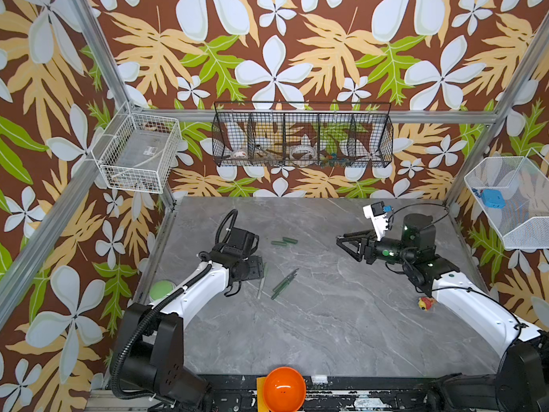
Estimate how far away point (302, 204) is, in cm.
122.6
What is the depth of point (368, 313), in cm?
92.6
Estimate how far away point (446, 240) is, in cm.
111.1
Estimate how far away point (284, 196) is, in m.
1.256
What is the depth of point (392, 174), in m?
1.156
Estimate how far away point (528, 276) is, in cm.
83.4
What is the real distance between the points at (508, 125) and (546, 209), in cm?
32.8
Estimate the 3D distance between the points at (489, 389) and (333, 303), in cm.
49.2
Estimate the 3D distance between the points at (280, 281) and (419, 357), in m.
0.477
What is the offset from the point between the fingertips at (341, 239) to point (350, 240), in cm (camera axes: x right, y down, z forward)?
1.5, 0.1, -5.3
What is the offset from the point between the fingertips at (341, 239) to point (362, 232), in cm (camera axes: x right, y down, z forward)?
5.7, -1.7, -0.3
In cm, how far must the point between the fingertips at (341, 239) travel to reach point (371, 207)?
12.2
